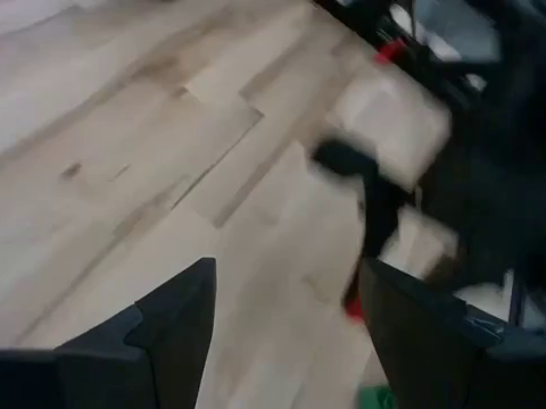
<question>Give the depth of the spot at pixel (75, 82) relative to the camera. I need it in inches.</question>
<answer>About 13.6 in</answer>
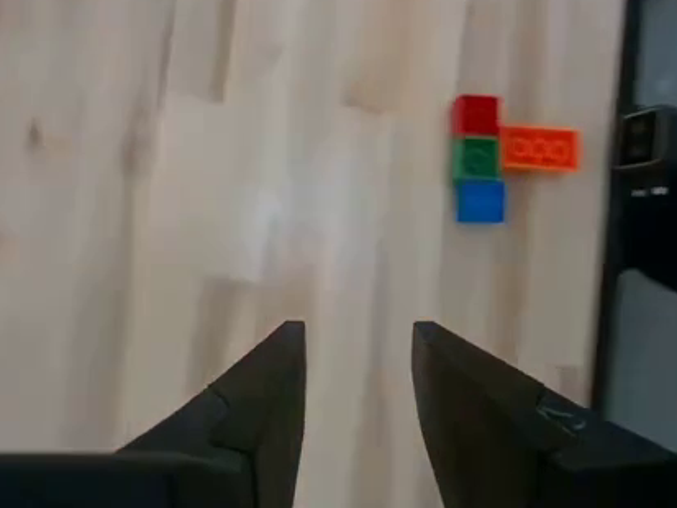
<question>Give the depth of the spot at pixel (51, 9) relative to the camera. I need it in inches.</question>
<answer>About 14.4 in</answer>
